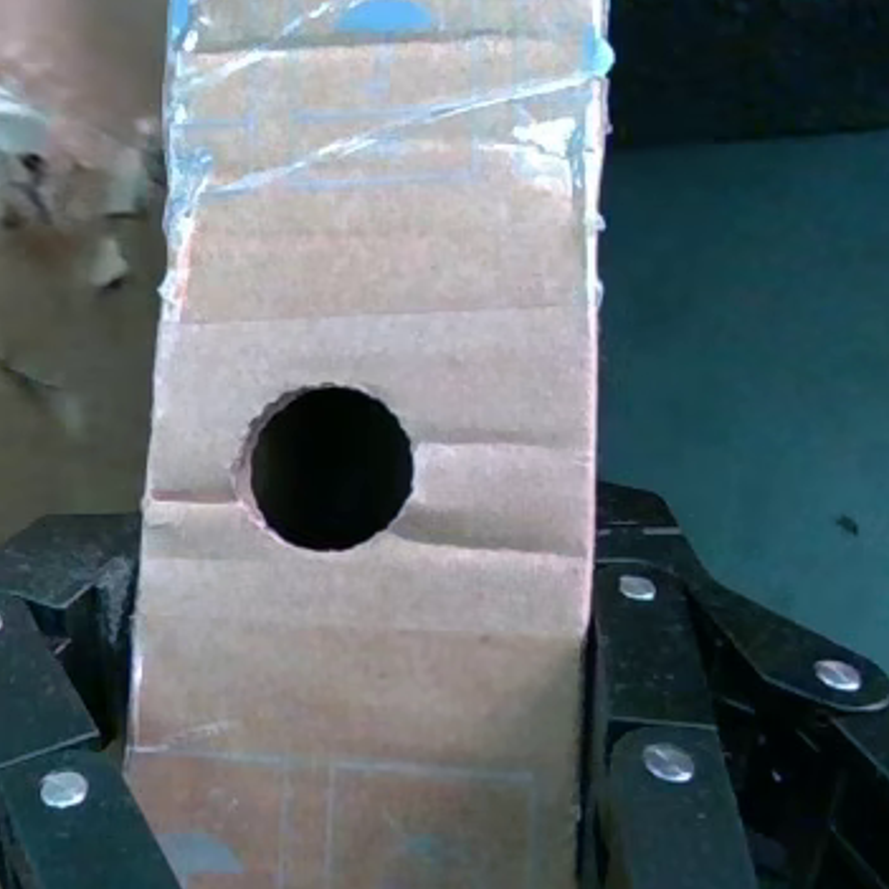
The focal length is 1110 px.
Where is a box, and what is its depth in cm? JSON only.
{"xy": [363, 604], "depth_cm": 12.6}
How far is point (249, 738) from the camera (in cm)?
12.6
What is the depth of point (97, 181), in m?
0.21
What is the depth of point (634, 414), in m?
0.35
